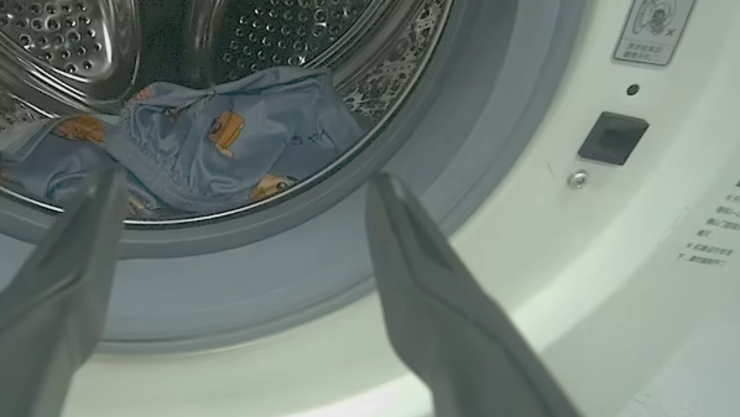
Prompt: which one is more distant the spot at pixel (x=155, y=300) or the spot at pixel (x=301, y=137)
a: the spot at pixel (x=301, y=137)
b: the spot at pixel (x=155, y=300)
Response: a

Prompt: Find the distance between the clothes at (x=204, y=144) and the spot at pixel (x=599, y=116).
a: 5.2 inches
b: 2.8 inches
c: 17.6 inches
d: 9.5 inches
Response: d

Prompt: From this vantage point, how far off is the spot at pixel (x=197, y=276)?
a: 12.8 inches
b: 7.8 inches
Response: a

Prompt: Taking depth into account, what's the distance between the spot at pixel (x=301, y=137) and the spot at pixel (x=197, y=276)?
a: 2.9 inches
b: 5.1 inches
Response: b

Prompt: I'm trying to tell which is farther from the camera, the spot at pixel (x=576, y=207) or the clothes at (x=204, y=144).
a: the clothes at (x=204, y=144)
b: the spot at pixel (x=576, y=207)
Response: a

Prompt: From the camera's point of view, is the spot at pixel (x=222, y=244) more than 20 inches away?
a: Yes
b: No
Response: b

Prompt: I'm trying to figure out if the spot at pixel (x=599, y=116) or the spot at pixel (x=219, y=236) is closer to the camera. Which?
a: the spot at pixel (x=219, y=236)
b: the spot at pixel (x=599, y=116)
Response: b

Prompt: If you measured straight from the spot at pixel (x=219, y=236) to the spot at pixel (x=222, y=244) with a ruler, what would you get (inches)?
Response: 0.3 inches

